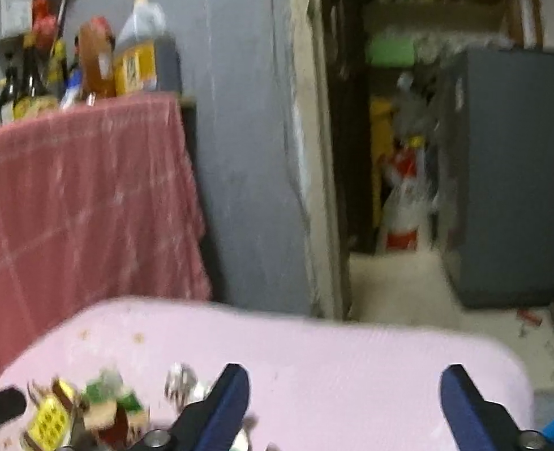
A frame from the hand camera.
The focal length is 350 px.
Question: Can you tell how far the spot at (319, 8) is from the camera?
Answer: 584 mm

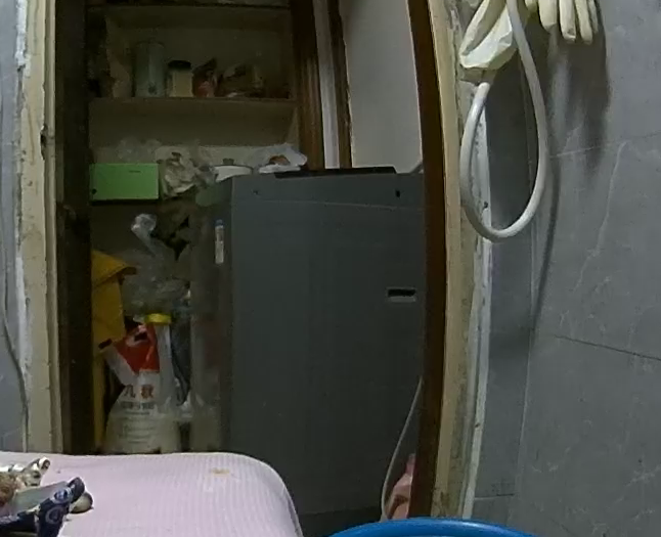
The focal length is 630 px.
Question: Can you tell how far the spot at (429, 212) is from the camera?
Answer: 1187 mm

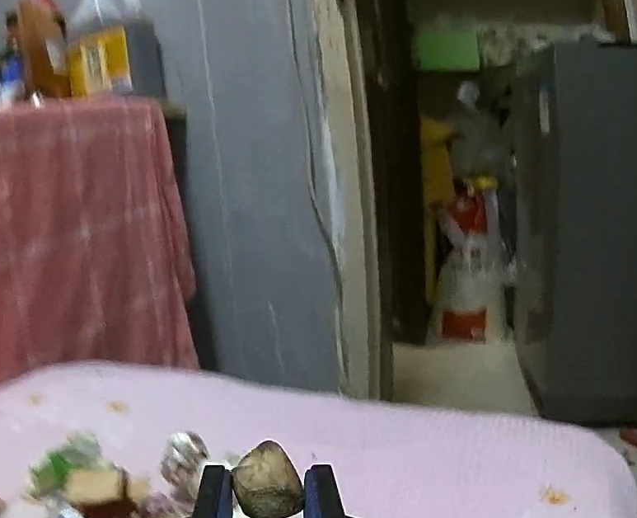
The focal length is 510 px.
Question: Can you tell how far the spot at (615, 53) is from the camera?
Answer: 828 mm

